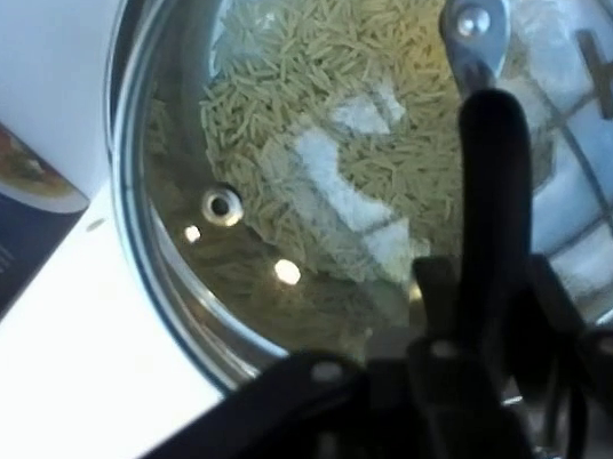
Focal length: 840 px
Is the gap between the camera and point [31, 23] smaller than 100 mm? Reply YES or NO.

NO

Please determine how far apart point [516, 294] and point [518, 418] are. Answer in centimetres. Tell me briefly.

Point [518, 418] lies at a distance from point [516, 294] of about 5.1 cm.

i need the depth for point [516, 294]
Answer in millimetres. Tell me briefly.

The distance between the lens and point [516, 294] is 151 mm.

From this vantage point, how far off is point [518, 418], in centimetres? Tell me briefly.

The camera is separated from point [518, 418] by 10.3 cm.

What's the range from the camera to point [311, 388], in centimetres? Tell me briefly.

The depth of point [311, 388] is 11.6 cm.

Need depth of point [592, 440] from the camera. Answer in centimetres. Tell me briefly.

The estimated depth of point [592, 440] from the camera is 11.4 cm.

